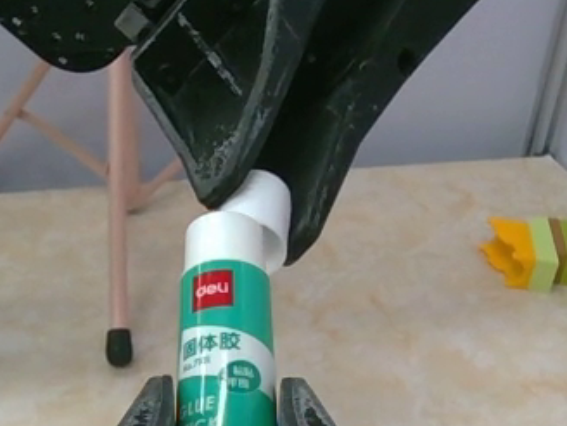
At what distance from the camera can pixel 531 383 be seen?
1.792 ft

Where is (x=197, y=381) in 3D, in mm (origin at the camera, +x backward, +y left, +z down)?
(-135, 16, 31)

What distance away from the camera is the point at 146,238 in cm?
69.2

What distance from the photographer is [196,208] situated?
0.746 m

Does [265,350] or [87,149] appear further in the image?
[87,149]

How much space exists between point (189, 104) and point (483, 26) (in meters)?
0.710

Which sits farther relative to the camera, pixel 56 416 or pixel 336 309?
pixel 336 309

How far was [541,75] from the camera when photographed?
92.2 cm

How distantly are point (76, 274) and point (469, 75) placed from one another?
517 millimetres

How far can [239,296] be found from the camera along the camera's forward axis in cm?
14.7

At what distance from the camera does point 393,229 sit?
0.732 m

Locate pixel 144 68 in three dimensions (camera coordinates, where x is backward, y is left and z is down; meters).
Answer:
(-0.241, 0.044, -0.045)

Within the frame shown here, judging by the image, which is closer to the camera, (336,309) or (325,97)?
(325,97)

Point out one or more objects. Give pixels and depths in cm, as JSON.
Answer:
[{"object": "green-and-white glue stick", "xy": [227, 367], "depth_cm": 13.5}]

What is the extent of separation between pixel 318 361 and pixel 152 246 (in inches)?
8.17

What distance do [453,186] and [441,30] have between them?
590 mm

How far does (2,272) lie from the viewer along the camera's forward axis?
62.9cm

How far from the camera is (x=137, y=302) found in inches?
23.81
